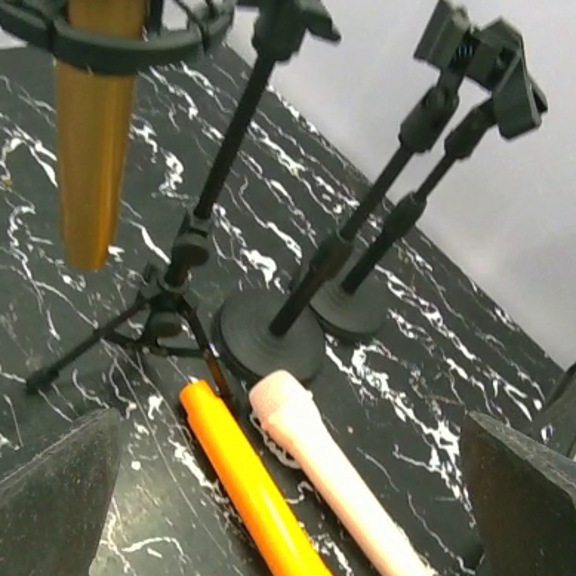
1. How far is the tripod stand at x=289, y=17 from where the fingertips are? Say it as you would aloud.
Nineteen centimetres.
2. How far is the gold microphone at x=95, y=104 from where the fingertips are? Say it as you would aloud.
Eighteen centimetres.
